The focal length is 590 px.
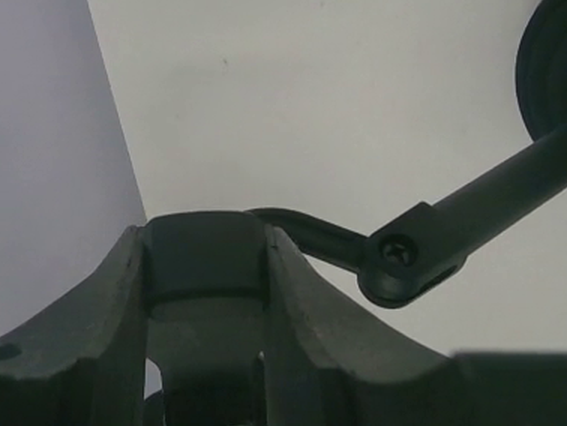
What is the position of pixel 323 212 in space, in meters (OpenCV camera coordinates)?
(0.029, -0.001, 0.449)

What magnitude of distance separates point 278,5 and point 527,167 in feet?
0.851

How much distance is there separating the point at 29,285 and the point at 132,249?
742 millimetres

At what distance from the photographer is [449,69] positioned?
310 millimetres

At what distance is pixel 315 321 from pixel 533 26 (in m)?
0.206

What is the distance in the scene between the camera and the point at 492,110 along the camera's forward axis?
300 mm

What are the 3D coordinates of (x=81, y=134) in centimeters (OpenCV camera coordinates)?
(-28.0, -10.9, 78.2)

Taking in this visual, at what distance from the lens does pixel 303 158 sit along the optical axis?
0.442 meters

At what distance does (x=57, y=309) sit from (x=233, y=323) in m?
0.048

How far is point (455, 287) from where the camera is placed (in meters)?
0.369

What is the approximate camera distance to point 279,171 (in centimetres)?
47.5

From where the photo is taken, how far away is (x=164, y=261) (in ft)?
0.409

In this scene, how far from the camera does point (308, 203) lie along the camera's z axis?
0.461m

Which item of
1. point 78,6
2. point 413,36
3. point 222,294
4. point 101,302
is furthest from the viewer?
point 78,6

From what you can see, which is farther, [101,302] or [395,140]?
[395,140]

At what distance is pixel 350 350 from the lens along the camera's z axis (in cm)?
7.6

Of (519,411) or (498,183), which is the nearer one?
(519,411)

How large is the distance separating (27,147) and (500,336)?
62.3 cm

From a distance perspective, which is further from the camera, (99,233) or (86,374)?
(99,233)

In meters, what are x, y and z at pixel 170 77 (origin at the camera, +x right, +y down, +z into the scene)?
(-0.114, -0.136, 0.572)

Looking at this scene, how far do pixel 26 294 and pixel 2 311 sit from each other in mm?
37

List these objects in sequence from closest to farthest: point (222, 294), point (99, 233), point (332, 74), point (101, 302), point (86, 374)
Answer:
1. point (86, 374)
2. point (101, 302)
3. point (222, 294)
4. point (332, 74)
5. point (99, 233)

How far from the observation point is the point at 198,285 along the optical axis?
0.121 m
